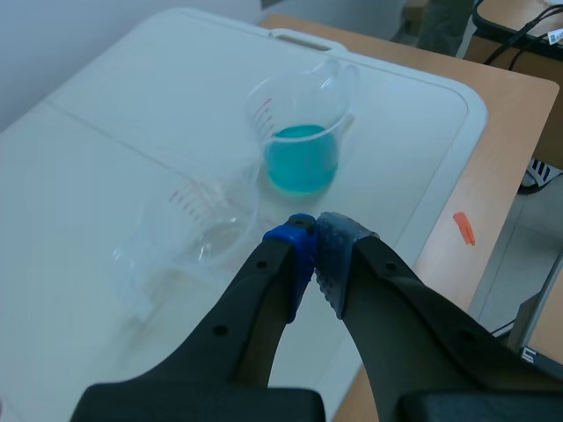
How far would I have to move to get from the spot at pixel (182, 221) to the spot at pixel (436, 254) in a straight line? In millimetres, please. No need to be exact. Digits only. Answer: 402
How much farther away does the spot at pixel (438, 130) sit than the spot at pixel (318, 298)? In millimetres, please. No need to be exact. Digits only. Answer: 76
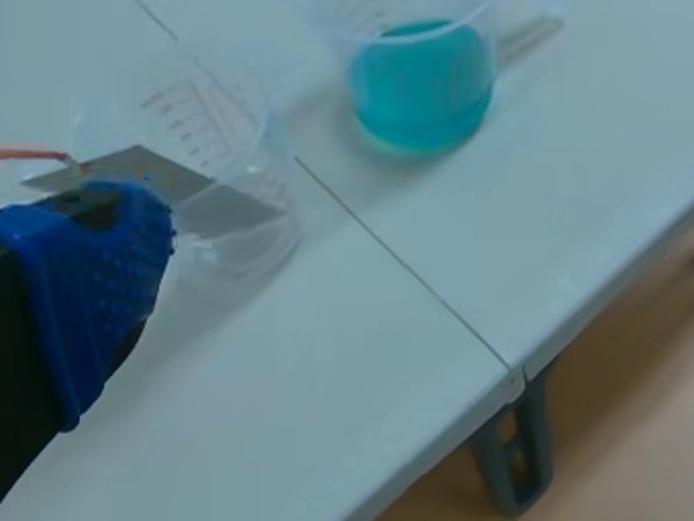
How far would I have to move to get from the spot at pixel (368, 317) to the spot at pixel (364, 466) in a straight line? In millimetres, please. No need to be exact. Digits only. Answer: 68
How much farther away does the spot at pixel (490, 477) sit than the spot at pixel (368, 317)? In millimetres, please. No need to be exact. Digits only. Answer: 98
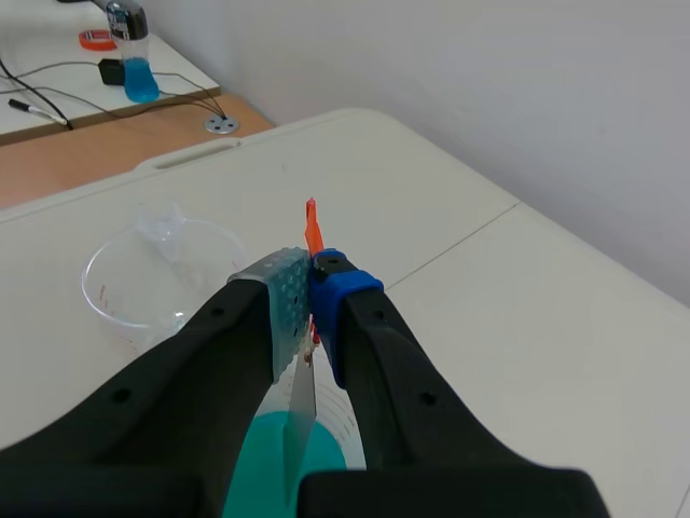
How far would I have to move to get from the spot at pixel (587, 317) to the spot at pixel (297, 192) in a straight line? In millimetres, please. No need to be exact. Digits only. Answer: 331
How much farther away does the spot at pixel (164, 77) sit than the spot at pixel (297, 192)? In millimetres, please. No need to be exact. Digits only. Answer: 528
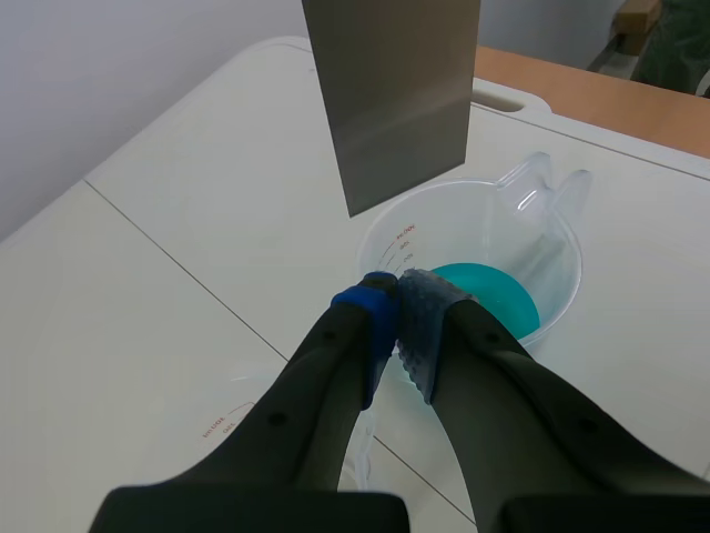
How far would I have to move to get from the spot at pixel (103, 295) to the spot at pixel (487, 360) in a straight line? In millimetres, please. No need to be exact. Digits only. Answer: 370
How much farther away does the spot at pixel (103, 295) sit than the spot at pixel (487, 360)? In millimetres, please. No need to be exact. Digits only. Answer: 281
